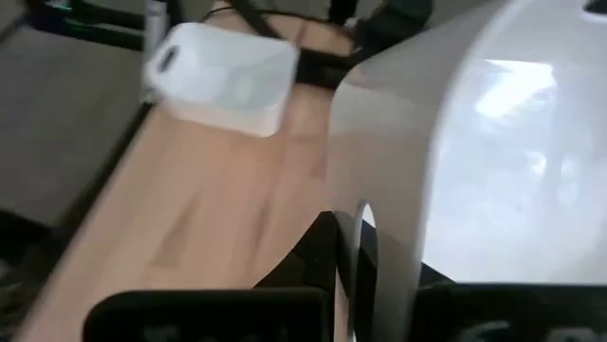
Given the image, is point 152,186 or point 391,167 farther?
point 152,186

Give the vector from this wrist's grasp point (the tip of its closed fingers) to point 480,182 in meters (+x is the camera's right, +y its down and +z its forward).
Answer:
(0.078, -0.013, 0.049)

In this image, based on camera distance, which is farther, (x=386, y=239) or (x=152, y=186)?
(x=152, y=186)

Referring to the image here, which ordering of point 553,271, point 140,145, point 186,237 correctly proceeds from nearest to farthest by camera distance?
1. point 553,271
2. point 186,237
3. point 140,145

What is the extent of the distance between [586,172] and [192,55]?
521mm

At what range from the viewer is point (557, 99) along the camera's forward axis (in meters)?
0.149

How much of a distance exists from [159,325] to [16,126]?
1723 millimetres

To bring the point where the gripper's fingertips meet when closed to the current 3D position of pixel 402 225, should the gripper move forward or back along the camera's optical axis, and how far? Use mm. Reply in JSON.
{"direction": "back", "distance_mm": 43}

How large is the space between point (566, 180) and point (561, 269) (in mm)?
49

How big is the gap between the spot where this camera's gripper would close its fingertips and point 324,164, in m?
0.366

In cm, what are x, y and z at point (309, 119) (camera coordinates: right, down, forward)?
(0.1, -8.9, 51.6)

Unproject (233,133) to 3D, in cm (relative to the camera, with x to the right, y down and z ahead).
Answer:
(-11.9, -6.1, 48.8)

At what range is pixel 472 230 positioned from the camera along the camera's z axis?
0.532 feet

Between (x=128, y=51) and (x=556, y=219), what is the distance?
0.660 metres

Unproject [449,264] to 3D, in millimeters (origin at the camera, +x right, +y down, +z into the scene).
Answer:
(73, 48, 159)

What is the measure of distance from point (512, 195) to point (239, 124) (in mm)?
384

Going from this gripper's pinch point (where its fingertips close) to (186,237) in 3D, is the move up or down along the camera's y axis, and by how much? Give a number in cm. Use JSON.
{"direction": "down", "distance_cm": 6.7}

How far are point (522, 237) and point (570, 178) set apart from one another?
1.54 inches

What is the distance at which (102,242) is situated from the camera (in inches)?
15.22

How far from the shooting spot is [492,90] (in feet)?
0.477

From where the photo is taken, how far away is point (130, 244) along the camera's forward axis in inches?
15.30

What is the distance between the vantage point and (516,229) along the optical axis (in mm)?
166

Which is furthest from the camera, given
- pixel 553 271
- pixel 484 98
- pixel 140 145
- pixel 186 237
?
pixel 140 145

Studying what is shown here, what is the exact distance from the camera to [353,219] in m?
0.090

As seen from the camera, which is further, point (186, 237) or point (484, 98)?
point (186, 237)

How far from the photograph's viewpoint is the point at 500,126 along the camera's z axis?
0.502 feet

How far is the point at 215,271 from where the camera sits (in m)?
0.383
